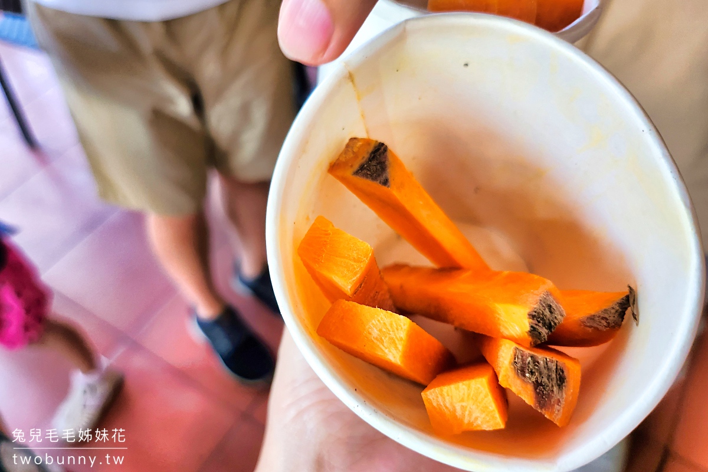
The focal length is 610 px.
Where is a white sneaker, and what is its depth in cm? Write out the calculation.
Location: (87, 400)
Edges: (56, 429), (115, 371)
Apparent size = √((115 − 56)² + (429 − 371)²) = 83 px
Physical size ≈ 15.7 cm
Depth = focal length × physical size ÷ apparent size = 610 × 15.7 ÷ 83 = 115.4 cm
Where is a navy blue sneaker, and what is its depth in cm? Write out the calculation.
Location: (238, 347)
Edges: (195, 314), (269, 382)
Apparent size = √((269 − 195)² + (382 − 314)²) = 100 px
Physical size ≈ 19.6 cm
Depth = focal length × physical size ÷ apparent size = 610 × 19.6 ÷ 100 = 119.6 cm
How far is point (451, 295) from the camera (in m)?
0.679
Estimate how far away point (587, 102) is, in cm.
64.6
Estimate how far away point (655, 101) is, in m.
0.739
